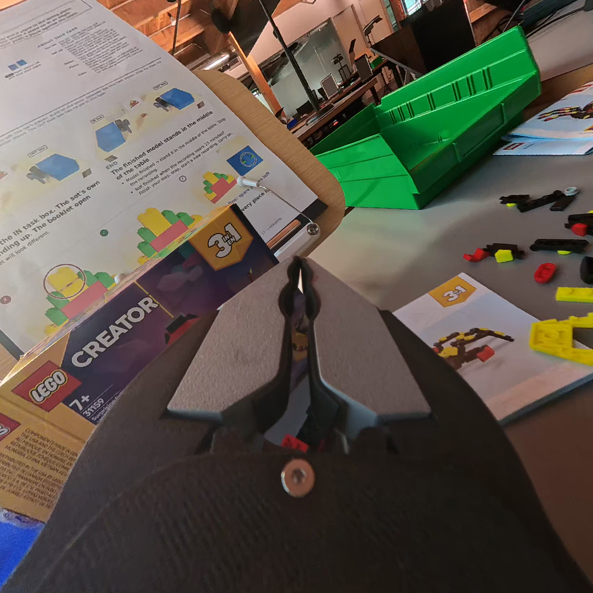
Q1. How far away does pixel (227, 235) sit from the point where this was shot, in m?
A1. 0.176 m.

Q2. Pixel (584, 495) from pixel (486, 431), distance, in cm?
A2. 8.9 cm.

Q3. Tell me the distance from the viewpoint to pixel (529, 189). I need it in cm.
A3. 24.1 cm.

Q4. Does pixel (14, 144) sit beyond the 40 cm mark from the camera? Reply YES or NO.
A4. NO.

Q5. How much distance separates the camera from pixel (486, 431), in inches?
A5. 2.4 in.

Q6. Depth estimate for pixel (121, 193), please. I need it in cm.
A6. 25.6 cm.

